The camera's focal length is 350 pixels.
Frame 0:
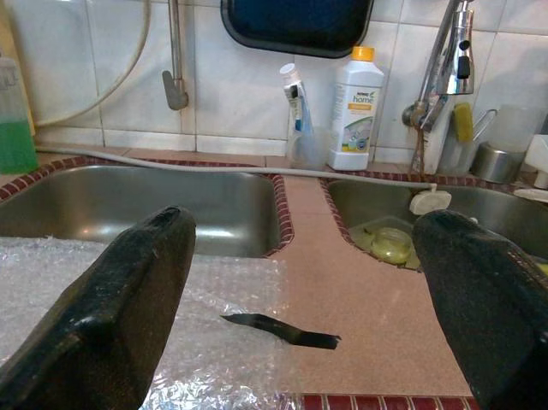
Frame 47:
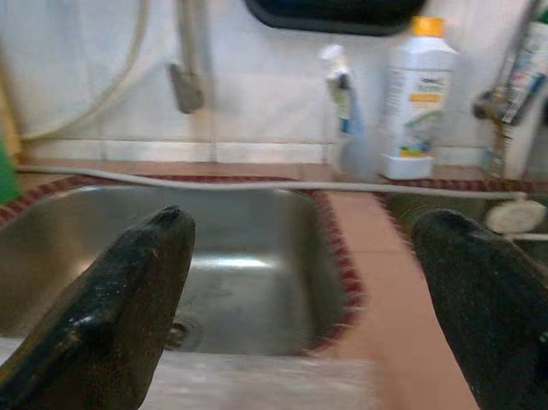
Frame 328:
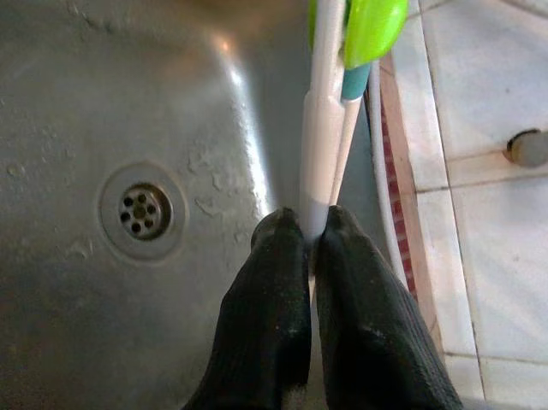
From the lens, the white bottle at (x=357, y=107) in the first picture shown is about 62.9 cm away.
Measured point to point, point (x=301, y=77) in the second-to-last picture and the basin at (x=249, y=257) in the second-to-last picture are 30.5 cm apart.
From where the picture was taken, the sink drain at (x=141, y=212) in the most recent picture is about 30.0 cm away.
